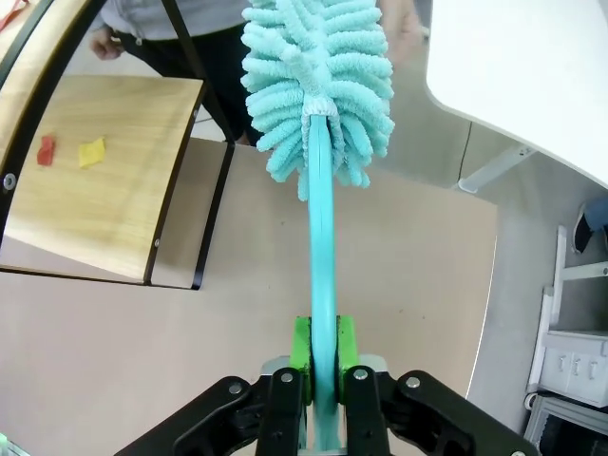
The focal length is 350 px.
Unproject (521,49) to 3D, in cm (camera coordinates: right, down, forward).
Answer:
(39.5, -32.8, 44.9)

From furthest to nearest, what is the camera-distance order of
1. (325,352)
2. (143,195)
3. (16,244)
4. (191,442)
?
(16,244), (143,195), (325,352), (191,442)

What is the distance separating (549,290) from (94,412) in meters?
1.55

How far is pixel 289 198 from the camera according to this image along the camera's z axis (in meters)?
0.46

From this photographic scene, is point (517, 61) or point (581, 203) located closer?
point (517, 61)

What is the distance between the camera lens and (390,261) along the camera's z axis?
432 millimetres

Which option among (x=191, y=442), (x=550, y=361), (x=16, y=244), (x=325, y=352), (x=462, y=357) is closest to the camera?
(x=191, y=442)

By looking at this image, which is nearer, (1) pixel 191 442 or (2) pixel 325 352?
(1) pixel 191 442

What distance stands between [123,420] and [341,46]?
21.25 inches

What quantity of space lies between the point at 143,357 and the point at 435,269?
0.42m

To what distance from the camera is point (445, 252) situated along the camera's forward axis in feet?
1.41

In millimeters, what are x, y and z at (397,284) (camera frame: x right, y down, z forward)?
(131, 59, 427)

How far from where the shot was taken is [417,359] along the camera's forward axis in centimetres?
41.4

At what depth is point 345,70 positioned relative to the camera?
5.30 inches

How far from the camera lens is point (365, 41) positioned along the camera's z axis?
0.13m

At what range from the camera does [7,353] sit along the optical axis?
0.46m

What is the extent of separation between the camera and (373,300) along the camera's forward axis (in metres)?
0.43

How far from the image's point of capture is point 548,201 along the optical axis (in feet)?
3.97

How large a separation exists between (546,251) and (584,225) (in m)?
0.30

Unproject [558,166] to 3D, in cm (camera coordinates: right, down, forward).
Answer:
(118.6, -32.1, 122.1)

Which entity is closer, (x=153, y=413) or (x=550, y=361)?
(x=153, y=413)

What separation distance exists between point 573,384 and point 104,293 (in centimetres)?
146.6

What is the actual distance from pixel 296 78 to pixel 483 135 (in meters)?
1.44
